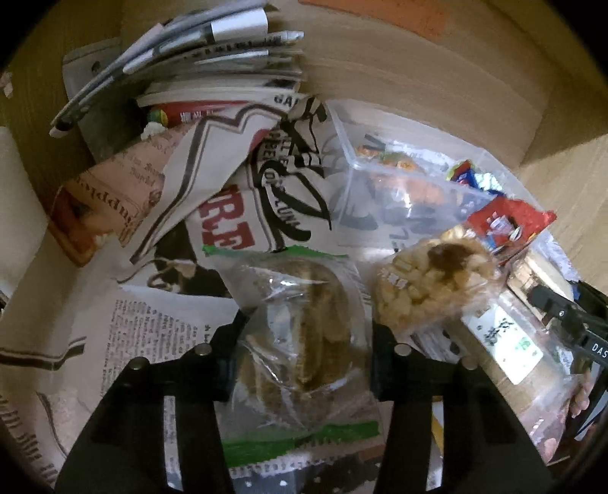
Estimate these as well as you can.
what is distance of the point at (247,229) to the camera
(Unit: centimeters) It's about 17.5 cm away.
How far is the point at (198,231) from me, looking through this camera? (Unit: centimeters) It's about 16.3 cm away.
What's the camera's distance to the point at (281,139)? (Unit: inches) I'd estimate 8.7 in.
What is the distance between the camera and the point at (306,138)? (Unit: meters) Approximately 0.249 m.
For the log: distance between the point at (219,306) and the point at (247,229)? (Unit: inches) Approximately 2.7 in.
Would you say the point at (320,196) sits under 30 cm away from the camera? yep
